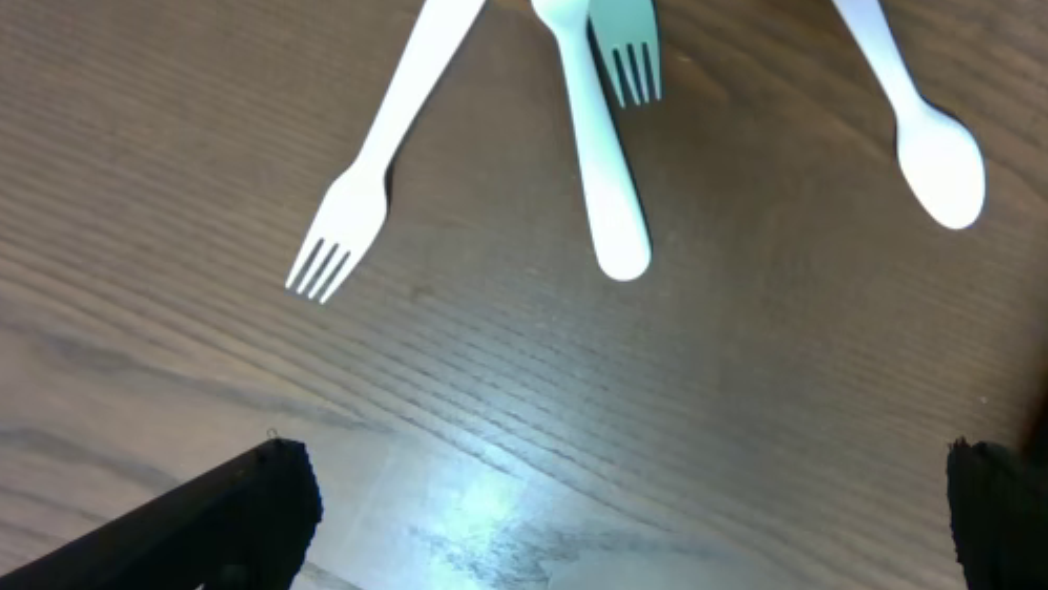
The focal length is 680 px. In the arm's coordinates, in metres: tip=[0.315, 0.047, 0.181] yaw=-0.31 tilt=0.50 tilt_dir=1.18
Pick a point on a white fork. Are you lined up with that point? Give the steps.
White fork: at (347, 225)
Going straight down, the gripper lands at: (603, 336)
Offset right in the picture ≈ -0.107 m
Offset up in the picture ≈ 0.046 m
Picture right, in the arm's axes = (cos(yaw), sin(yaw)) = (cos(-0.31), sin(-0.31)) = (0.952, -0.305)
Picture up, in the arm's axes = (-sin(yaw), cos(yaw)) = (0.305, 0.952)
Move = offset right × picture right + offset up × picture up = -0.107 × (0.952, -0.305) + 0.046 × (0.305, 0.952) = (-0.088, 0.076) m
Goal = tip + move = (0.315, 0.047) + (-0.088, 0.076) = (0.227, 0.123) m
Length of the move = √((-0.088)² + 0.076²) = 0.116 m
Lined up (within 0.02 m)? 0.116 ≥ 0.02, so no
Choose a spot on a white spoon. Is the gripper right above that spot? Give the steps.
White spoon: at (939, 154)
Going straight down, the gripper lands at: (603, 336)
Offset right in the picture ≈ 0.140 m
Offset up in the picture ≈ 0.077 m
Picture right, in the arm's axes = (cos(yaw), sin(yaw)) = (cos(-0.31), sin(-0.31)) = (0.952, -0.305)
Picture up, in the arm's axes = (-sin(yaw), cos(yaw)) = (0.305, 0.952)
Move = offset right × picture right + offset up × picture up = 0.140 × (0.952, -0.305) + 0.077 × (0.305, 0.952) = (0.157, 0.031) m
Goal = tip + move = (0.315, 0.047) + (0.157, 0.031) = (0.472, 0.078) m
Length of the move = √(0.157² + 0.031²) = 0.160 m
Lined up (within 0.02 m)? 0.160 ≥ 0.02, so no
